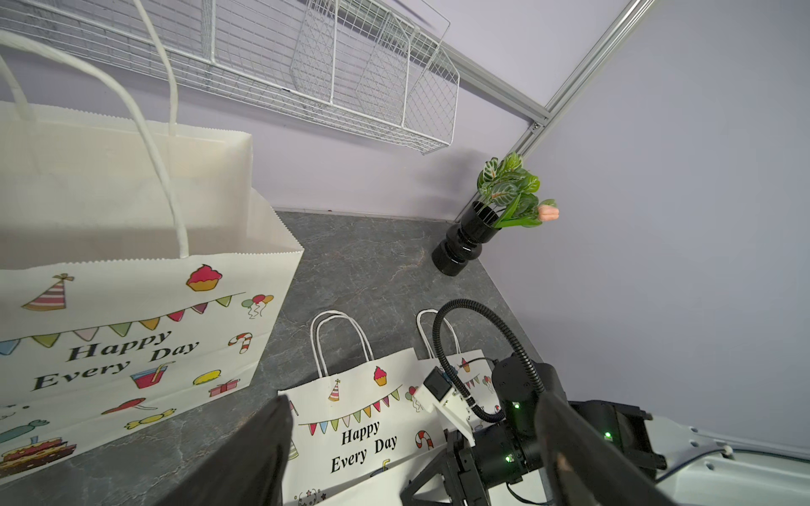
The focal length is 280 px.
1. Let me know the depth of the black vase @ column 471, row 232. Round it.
Approximately 69 centimetres.
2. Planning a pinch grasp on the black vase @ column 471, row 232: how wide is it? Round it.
I'd say 10 centimetres.
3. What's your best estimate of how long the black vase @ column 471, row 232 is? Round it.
Best guess, 20 centimetres.
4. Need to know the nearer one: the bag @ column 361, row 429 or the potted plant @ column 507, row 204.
That's the bag.
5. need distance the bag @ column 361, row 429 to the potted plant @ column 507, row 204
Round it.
Looks like 51 centimetres.
